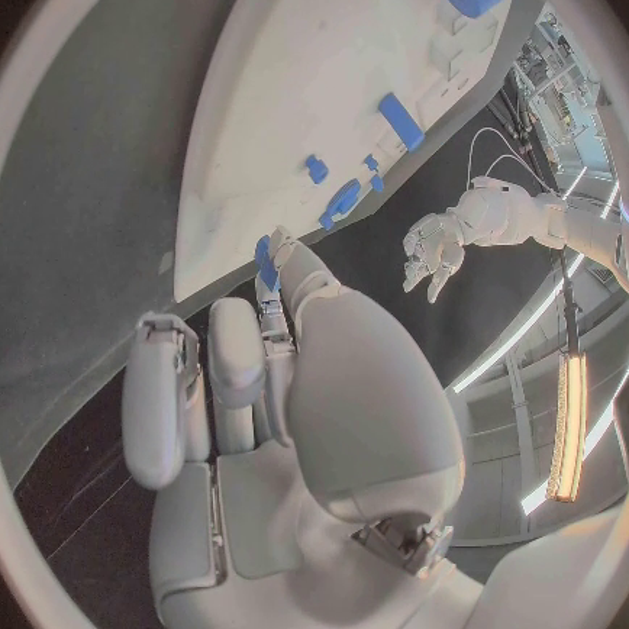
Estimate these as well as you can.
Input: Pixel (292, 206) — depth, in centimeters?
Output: Estimated at 19.6 cm.
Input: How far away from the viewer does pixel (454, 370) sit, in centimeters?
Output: 107.5 cm from the camera.
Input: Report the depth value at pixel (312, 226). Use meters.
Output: 0.312 m.
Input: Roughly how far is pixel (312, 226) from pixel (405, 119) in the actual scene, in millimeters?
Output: About 218 mm, straight-line.
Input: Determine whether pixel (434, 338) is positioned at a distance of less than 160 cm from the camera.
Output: Yes.
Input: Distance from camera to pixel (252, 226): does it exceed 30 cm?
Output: No.
